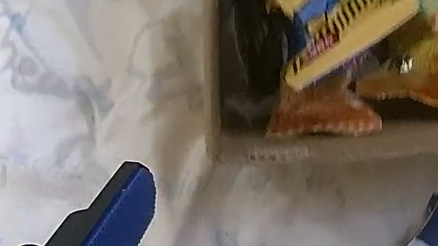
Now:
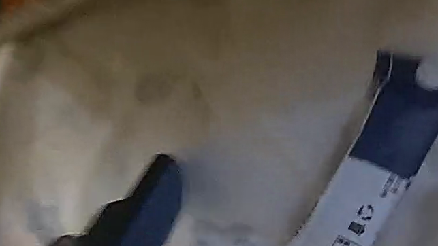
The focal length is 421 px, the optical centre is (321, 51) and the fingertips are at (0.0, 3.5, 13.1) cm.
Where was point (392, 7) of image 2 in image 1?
out of view
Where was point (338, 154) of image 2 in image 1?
[405, 239]
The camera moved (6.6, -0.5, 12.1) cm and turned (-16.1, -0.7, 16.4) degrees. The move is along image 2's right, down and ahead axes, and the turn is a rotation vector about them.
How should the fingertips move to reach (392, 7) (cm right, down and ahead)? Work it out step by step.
Same point in image 1: out of view, so can't triangulate
Depth ≈ 13.7 cm
Right of the camera = (x - centre x) · depth / focal length = (392 - 321) · 13.7 / 421 = 2.3 cm
Down from the camera = (y - centre y) · depth / focal length = (7 - 51) · 13.7 / 421 = -1.4 cm
From the fingertips = (right, down, depth) - fingertips = (2.3, -1.4, 13.7) - (0.0, 3.5, 13.1) = (2.3, -4.9, 0.6) cm
If I closed now, would that point be between the fingertips? no
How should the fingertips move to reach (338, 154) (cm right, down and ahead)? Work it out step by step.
Same point in image 1: (405, 239)
Lens distortion: too large to triangulate
Depth ≈ 12.3 cm
Right of the camera = (x - centre x) · depth / focal length = (338 - 321) · 12.3 / 421 = 0.5 cm
Down from the camera = (y - centre y) · depth / focal length = (154 - 51) · 12.3 / 421 = 3.0 cm
From the fingertips = (right, down, depth) - fingertips = (0.5, 3.0, 12.3) - (0.0, 3.5, 13.1) = (0.5, -0.5, -0.8) cm
If I closed now, would that point be between the fingertips? yes
